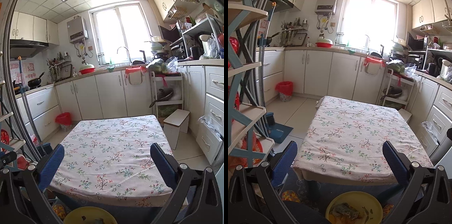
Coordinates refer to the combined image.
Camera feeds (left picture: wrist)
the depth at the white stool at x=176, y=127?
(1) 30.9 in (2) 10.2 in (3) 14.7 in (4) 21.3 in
(1) 30.9 in
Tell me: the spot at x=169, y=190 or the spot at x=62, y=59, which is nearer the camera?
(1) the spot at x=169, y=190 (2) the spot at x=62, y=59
(1) the spot at x=169, y=190
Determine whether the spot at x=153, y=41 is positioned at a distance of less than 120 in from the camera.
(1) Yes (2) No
(1) Yes
